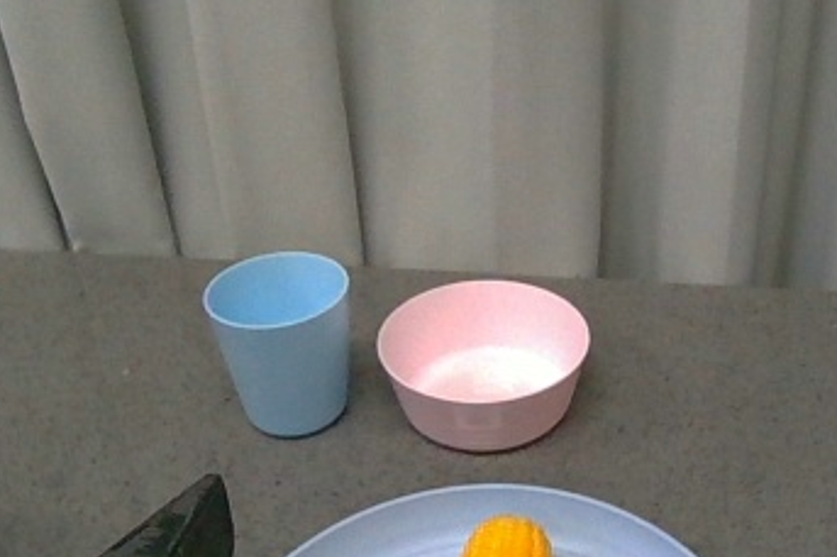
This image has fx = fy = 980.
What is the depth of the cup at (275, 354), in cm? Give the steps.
Real size: about 10.6 cm
Opposite edges: (275, 252), (275, 436)
Size in the image = 436 - 252 = 184 px
Distance = focal length * real size / size in the image = 980 * 10.6 / 184 = 56.5 cm
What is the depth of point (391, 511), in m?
0.454
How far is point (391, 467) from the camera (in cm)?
52.8
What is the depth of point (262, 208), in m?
0.692
